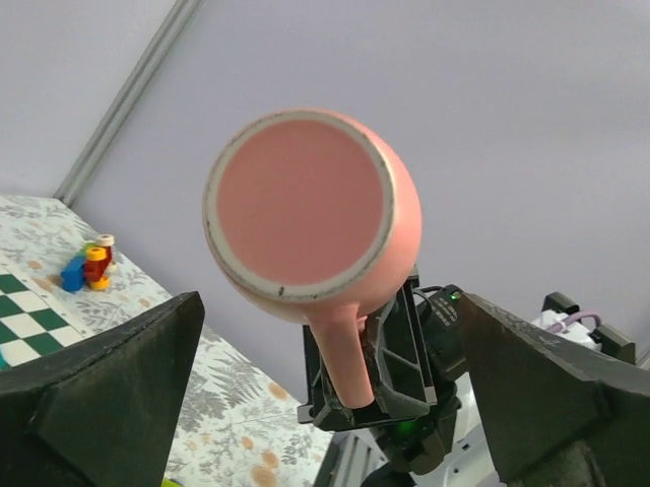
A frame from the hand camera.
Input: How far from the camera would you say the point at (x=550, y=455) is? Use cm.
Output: About 8.4cm.
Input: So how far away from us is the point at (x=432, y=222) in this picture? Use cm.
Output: It's about 76.4cm away.
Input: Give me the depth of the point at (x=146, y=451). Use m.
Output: Around 0.106m.
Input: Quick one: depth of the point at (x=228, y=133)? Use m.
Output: The camera is 0.834m from the point at (x=228, y=133).
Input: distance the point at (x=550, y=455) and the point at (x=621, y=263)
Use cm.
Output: Roughly 76.9cm in a straight line.
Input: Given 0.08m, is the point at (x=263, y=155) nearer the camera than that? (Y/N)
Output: N
